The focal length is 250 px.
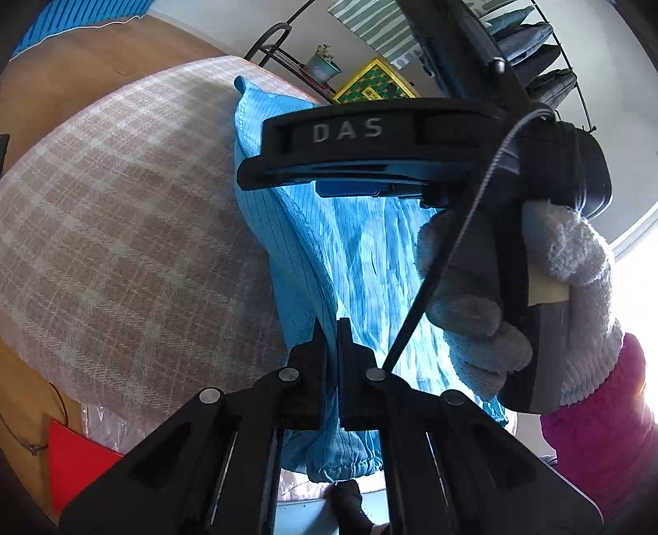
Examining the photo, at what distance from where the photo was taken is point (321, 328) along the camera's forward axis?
0.114 m

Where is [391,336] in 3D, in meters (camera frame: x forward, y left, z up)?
(0.247, -0.063, -0.079)

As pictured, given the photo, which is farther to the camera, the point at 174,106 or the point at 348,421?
the point at 174,106

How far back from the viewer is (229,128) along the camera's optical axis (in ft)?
0.876

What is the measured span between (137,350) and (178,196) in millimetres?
129

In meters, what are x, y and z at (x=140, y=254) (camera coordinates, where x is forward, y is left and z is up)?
(0.140, 0.134, 0.004)

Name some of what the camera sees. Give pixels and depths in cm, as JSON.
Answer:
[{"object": "garment", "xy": [350, 255], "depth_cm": 27.5}]

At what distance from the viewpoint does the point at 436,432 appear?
5.5cm

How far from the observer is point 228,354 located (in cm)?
14.6

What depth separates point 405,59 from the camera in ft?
2.687

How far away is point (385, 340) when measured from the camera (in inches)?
9.39

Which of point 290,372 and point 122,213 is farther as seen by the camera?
point 122,213

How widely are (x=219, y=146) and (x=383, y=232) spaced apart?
245 millimetres

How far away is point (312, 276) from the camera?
125mm

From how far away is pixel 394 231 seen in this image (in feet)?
1.250

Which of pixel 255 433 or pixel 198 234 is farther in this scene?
pixel 198 234

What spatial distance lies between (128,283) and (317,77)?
3.739 feet

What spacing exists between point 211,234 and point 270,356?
10.4 cm
